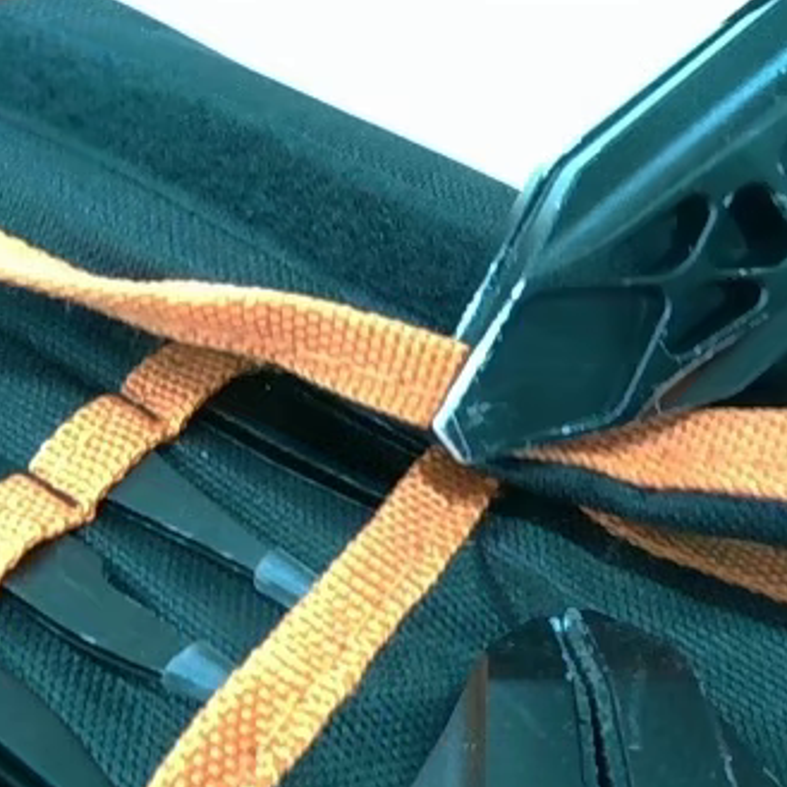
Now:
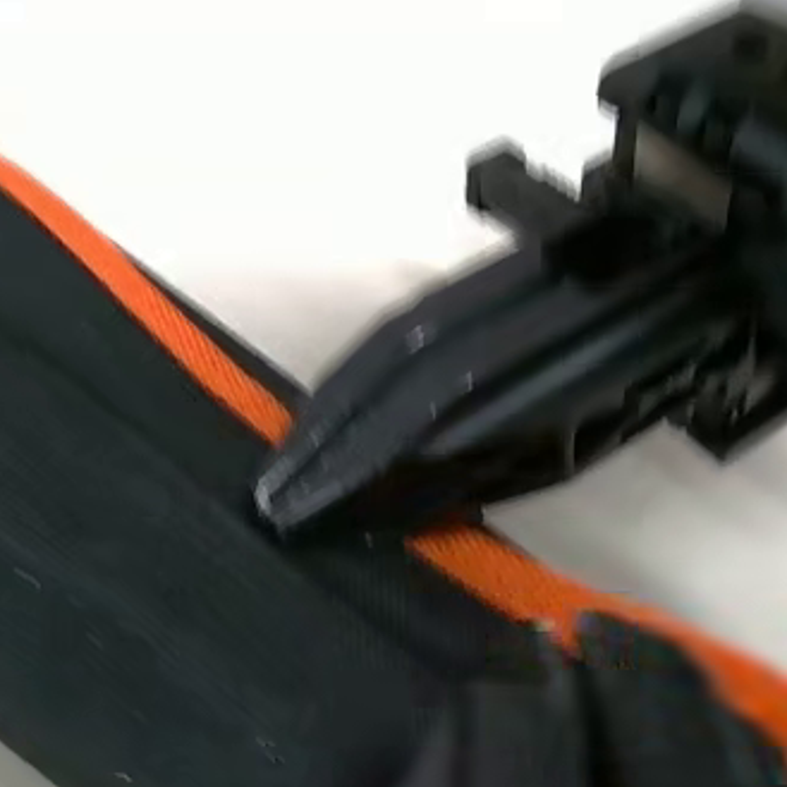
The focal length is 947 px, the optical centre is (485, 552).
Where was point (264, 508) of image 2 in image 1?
moved
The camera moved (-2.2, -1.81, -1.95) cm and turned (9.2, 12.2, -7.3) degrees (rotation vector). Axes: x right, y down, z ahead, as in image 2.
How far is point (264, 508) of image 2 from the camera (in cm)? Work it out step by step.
Match in image 1: it moved, so can't triangulate
Estimated depth ≈ 12.5 cm
